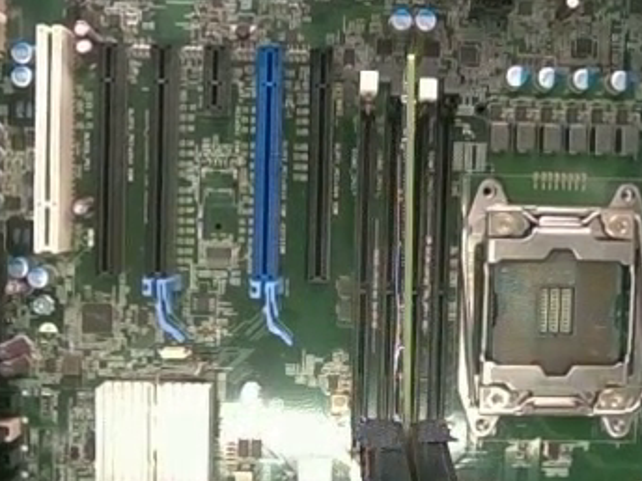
Input: Guess how far the CPU socket seen at (558, 301) is from the lens. Give it in inches. Number only.
Output: 11.4
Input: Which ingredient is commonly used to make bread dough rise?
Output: Yeast
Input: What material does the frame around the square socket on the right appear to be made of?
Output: Silver-coloured metal
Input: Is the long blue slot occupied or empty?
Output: Empty
Input: From this vantage point, how far off is the ram seen at (409, 224) in inches? Number only.
Output: 11.3
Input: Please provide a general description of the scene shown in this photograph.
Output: The photograph shows a close view of a green computer circuit board seen from above. Several long slots run vertically across it, including one white and one blue, and a square socket with a frame is on the right. A pale finned block sits near the lower left, and dark gripper tips appear at the bottom edge.
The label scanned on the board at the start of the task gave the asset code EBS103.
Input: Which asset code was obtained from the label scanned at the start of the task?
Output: The asset code obtained from the scanned label was EBS103.
